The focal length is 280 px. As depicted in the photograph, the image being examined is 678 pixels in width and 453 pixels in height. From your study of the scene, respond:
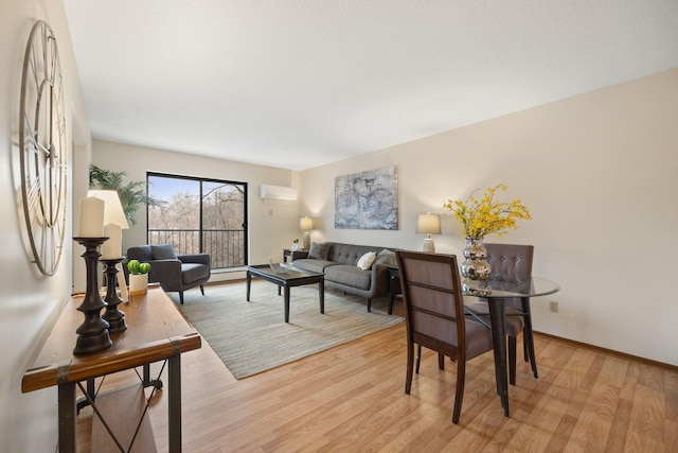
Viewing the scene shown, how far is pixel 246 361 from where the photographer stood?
7.48 feet

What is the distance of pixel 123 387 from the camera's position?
1870mm

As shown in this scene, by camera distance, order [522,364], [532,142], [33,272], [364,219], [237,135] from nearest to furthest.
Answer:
[33,272] → [522,364] → [532,142] → [237,135] → [364,219]

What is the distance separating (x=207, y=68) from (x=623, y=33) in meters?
2.98

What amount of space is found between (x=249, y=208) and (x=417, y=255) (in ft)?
15.0

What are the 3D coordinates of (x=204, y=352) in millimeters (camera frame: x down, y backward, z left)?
(1099, -2449, 1169)

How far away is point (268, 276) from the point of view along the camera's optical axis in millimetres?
3531

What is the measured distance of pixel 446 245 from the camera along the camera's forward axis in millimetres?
3705

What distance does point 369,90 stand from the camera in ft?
8.70

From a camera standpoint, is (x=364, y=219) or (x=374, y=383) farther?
(x=364, y=219)

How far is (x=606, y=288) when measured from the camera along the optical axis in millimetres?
2523

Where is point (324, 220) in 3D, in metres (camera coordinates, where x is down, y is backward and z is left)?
(-0.13, -5.75, 0.29)

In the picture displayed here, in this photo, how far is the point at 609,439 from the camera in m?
1.50

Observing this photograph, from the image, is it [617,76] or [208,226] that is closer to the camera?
[617,76]

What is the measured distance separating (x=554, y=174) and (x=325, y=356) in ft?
9.27

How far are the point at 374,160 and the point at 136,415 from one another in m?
4.16

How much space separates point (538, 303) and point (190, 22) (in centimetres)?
384

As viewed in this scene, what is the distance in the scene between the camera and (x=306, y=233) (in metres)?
5.88

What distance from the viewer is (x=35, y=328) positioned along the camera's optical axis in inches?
38.5

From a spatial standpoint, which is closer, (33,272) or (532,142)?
(33,272)

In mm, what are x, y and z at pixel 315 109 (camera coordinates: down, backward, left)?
(-1277, -3078, 261)

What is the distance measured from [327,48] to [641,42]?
2.17 metres

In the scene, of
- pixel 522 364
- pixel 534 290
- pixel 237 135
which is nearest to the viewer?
pixel 534 290
